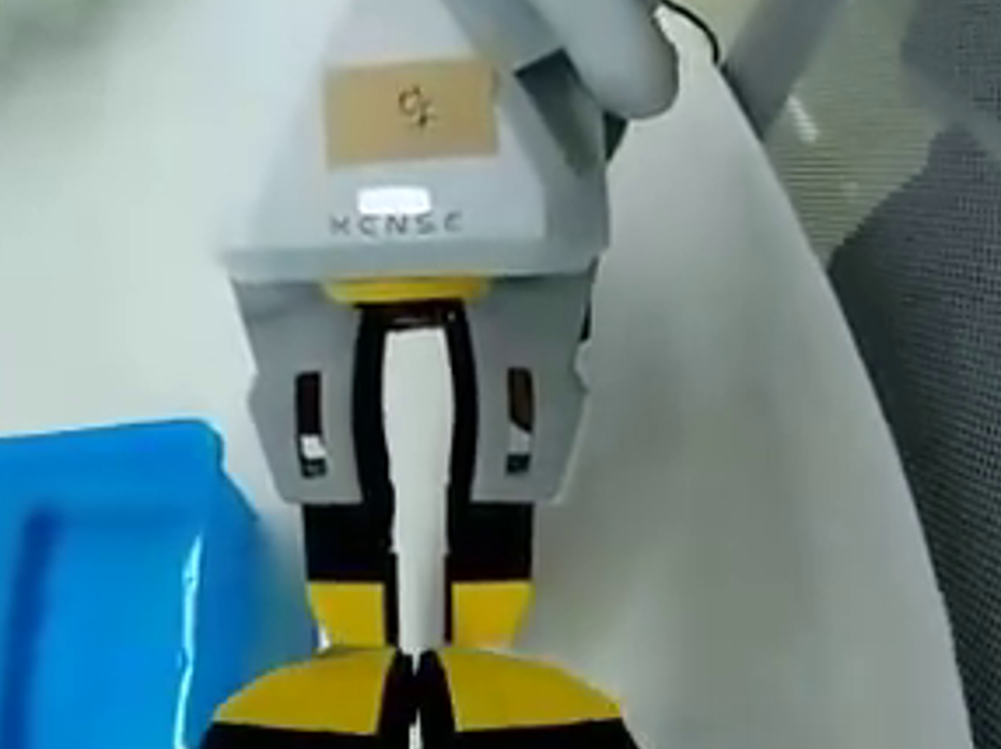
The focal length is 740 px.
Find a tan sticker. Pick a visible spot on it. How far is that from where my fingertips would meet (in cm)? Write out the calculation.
Where the fingertips would meet: at (430, 661), depth ≈ 11.6 cm
Tan sticker: at (407, 110), depth ≈ 10.4 cm
Ahead = object depth - fingertip depth = 10.4 - 11.6 = -1.2 cm
Right of the fingertips ≈ -0.4 cm
Down from the fingertips ≈ -8.8 cm
Straight-line distance = √(ahead² + right² + down²) = √((-1.2)² + (-0.4)² + (-8.8)²) = 8.9 cm
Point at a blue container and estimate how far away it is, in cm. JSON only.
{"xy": [96, 582], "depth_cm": 25.8}
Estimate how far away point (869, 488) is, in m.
0.23
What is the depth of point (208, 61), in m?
0.49
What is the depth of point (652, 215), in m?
0.33
